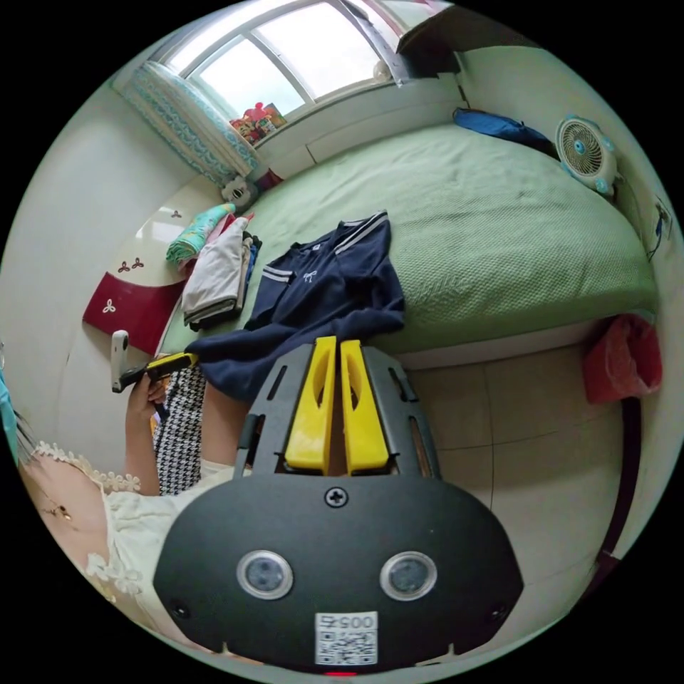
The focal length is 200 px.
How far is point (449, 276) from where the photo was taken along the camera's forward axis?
319 mm

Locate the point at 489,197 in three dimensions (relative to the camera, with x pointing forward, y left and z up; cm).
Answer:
(33.3, -36.1, 37.1)

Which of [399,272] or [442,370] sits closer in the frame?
[399,272]

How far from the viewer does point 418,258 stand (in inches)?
14.04

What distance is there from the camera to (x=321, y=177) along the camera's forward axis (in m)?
0.931

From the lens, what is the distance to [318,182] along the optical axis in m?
0.897

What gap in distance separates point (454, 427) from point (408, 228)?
2.080ft

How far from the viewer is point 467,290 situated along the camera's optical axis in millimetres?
305

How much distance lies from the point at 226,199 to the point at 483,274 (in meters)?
2.074

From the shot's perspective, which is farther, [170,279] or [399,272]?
[170,279]

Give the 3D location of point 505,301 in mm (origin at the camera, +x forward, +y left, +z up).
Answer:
(276, -282, 79)

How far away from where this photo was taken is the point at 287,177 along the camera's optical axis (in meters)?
1.368

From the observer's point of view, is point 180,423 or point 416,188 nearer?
point 416,188

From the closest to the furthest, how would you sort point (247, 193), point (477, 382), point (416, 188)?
point (416, 188)
point (477, 382)
point (247, 193)

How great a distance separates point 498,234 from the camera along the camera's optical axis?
0.973 feet

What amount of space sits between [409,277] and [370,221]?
0.659 feet

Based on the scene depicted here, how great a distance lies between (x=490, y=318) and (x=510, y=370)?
17.87 inches

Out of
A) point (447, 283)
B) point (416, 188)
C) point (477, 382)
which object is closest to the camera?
point (447, 283)

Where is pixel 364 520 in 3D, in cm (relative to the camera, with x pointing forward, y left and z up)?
(4.1, -0.5, -4.5)

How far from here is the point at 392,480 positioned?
4.9cm

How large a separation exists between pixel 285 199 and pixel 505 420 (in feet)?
5.177

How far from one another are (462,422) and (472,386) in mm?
132

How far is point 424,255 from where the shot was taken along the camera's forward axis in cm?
35.3
